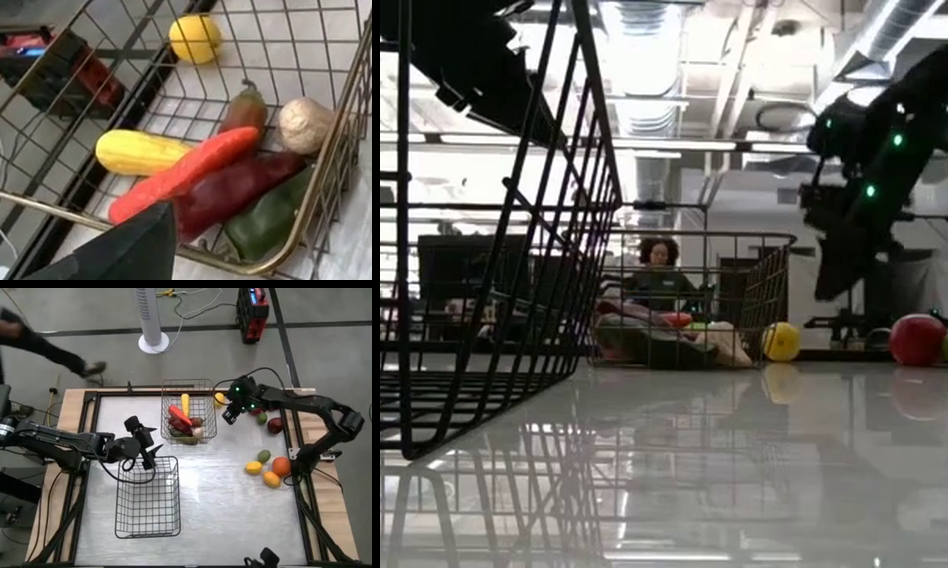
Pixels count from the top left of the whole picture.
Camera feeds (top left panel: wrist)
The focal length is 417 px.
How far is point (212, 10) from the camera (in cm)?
54.2
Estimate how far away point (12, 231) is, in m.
1.729
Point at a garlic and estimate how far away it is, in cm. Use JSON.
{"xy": [303, 123], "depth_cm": 32.5}
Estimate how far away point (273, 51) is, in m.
0.450
